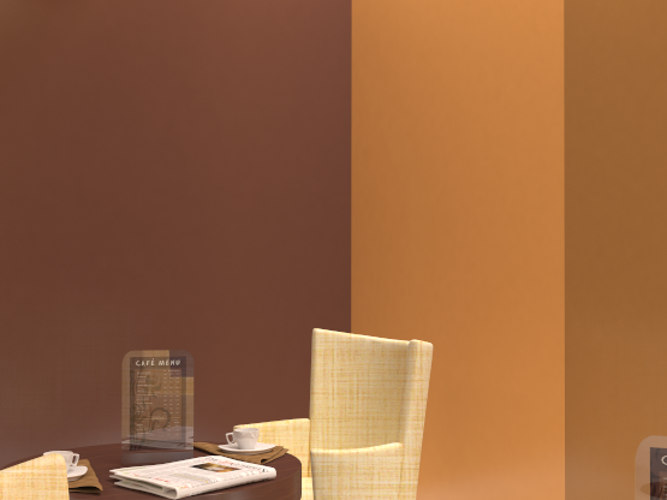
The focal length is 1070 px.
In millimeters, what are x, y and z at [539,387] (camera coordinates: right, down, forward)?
(800, 536, 4119)

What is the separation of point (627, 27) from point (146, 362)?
2025 millimetres

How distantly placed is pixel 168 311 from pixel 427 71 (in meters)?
1.57

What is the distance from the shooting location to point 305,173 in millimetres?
5165

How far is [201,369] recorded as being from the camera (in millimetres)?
4868

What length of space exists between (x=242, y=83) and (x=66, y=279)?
1222 mm

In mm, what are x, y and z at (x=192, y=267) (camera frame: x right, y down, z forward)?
(-632, 78, 4845)

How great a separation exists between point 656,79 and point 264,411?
243cm

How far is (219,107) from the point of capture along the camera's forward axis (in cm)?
492

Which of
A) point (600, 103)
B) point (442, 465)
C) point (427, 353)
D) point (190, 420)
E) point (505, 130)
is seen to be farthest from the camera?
point (442, 465)

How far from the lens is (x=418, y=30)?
15.8 ft

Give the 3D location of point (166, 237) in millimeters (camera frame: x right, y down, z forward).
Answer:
(-740, -57, 4779)

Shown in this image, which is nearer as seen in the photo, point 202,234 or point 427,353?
point 427,353

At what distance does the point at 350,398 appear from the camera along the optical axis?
4.07m

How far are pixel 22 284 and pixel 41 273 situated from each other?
9 cm

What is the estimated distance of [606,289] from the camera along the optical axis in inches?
150

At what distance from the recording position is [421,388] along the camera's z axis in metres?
3.58

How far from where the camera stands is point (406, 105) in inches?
193

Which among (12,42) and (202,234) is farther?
(202,234)

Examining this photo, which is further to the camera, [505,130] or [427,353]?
[505,130]

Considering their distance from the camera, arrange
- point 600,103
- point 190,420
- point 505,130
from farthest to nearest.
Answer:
point 505,130 > point 600,103 > point 190,420

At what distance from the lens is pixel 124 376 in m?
3.20

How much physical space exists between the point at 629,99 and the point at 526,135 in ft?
1.79
